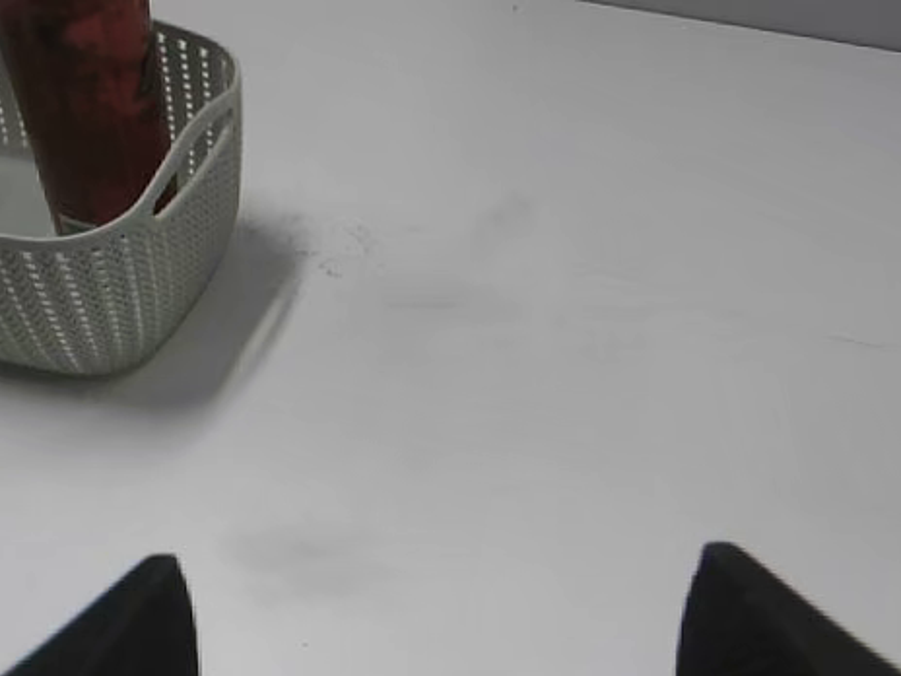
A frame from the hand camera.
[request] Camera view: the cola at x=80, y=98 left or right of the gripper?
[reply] Left
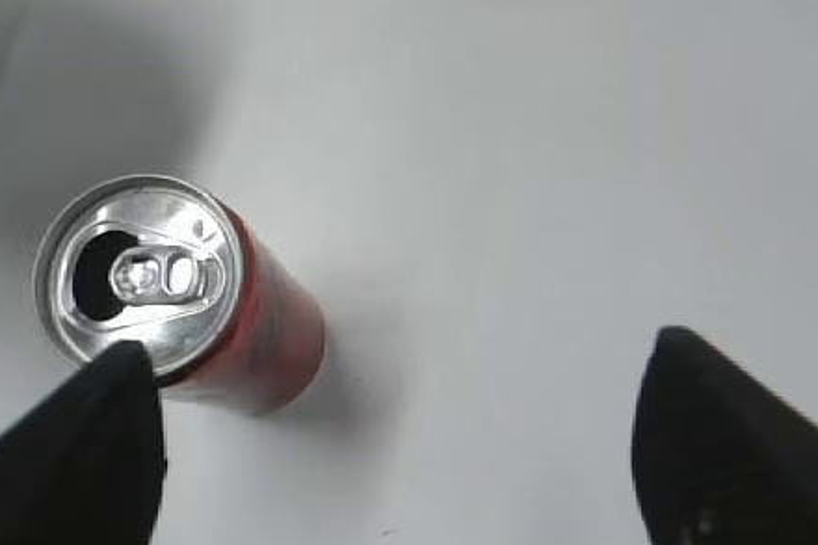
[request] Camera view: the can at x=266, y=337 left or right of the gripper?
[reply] Left
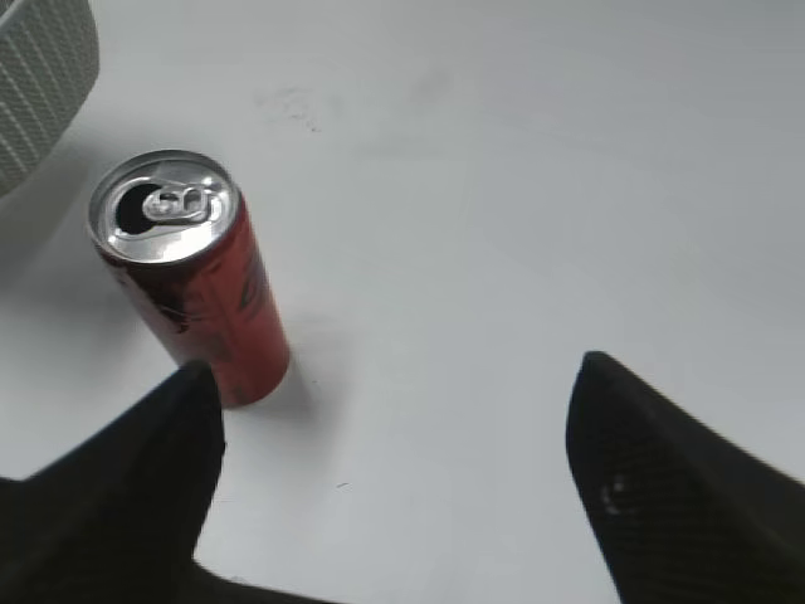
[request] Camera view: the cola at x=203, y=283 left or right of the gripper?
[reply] Left
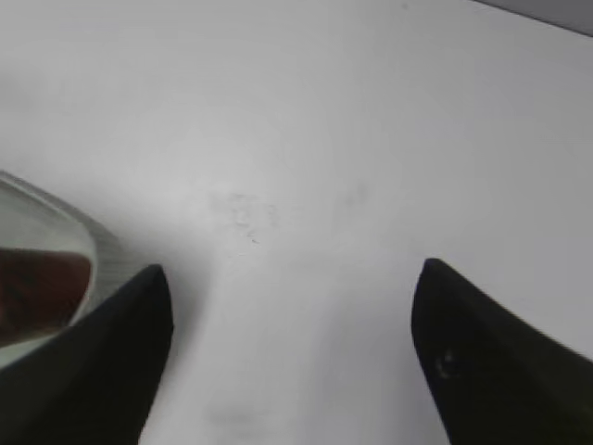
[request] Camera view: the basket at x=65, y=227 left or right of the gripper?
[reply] Left
